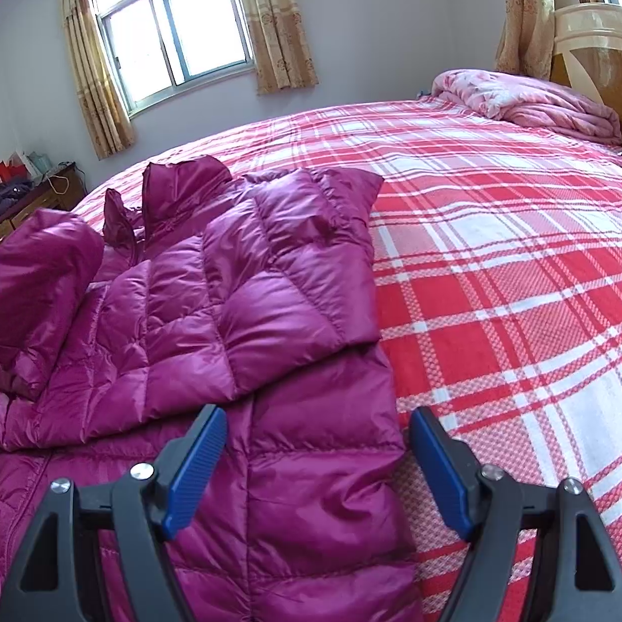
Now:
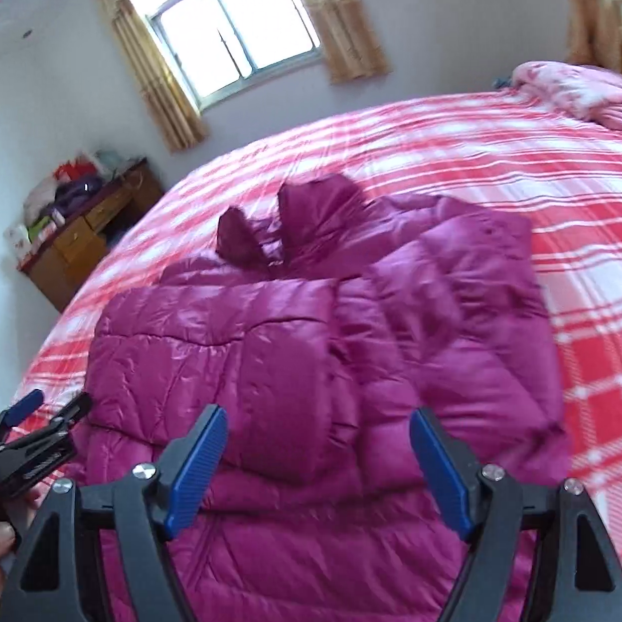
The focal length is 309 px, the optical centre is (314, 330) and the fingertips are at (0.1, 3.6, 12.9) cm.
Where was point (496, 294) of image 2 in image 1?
[302, 227]
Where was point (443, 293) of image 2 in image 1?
[256, 234]
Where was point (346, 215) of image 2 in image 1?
[207, 192]
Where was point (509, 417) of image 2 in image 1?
[290, 334]
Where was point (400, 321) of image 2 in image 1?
[212, 263]
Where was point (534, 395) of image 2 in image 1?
[325, 311]
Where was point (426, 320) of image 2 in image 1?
[236, 260]
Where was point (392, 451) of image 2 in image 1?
[173, 377]
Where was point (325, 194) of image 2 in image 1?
[188, 173]
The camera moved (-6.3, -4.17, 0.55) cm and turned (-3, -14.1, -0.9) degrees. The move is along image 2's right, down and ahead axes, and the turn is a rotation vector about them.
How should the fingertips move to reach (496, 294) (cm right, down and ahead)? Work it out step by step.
Match in image 1: (302, 227)
Lens distortion: too large to triangulate
Depth ≈ 14.2 cm
Right of the camera ≈ 9.6 cm
Down from the camera ≈ -1.9 cm
From the fingertips = (right, down, depth) − fingertips = (9.6, -1.9, 14.2) − (0.1, 3.6, 12.9) = (9.5, -5.5, 1.3) cm
Is that point where the fingertips would close? no
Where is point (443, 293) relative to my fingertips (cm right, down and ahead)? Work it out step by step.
Match in image 1: (256, 234)
Lens distortion: too large to triangulate
Depth ≈ 15.8 cm
Right of the camera ≈ 7.1 cm
Down from the camera ≈ -2.0 cm
From the fingertips = (right, down, depth) − fingertips = (7.1, -2.0, 15.8) − (0.1, 3.6, 12.9) = (7.0, -5.6, 2.9) cm
Is that point where the fingertips would close? no
